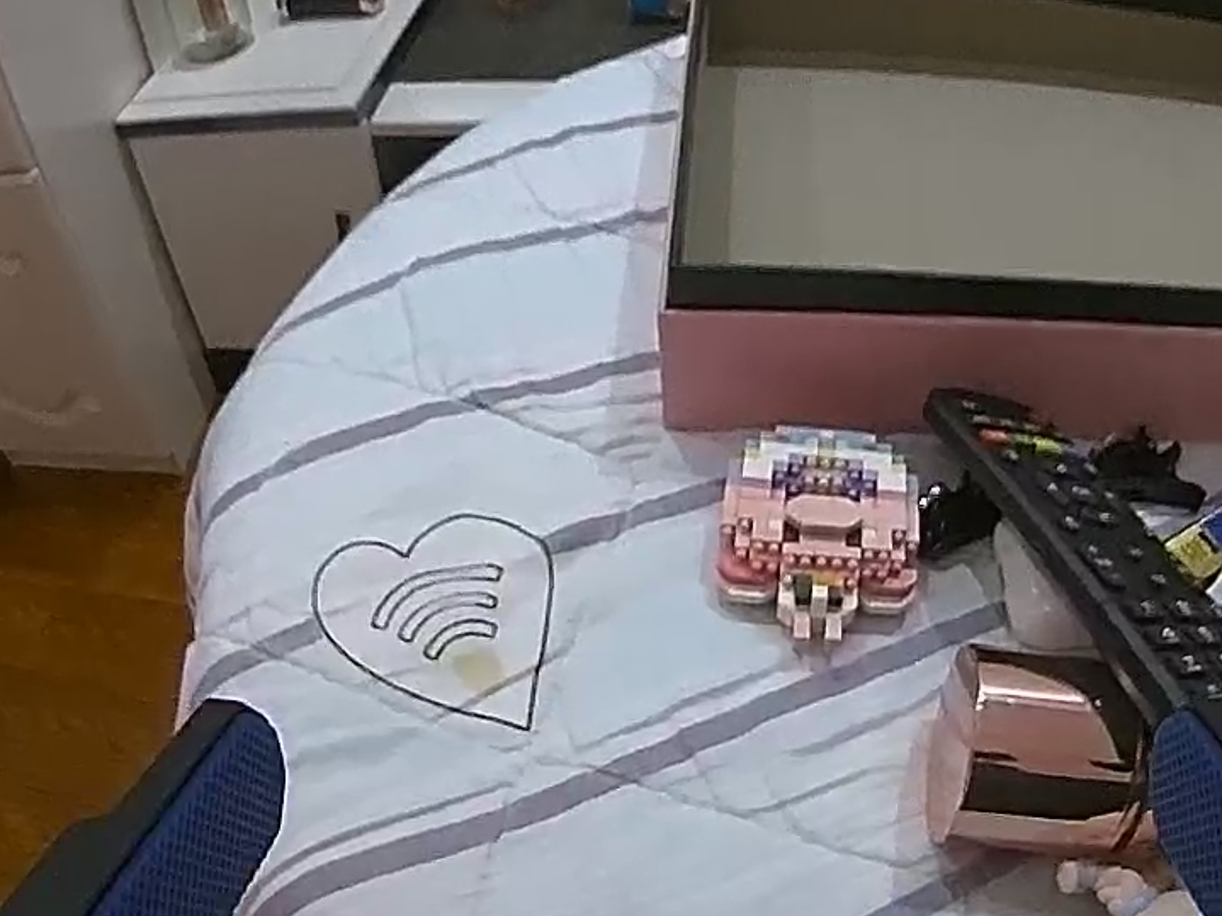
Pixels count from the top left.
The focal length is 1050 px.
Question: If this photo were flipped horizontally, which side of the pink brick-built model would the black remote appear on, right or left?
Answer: left

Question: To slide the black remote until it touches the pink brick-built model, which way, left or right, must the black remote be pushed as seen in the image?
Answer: left

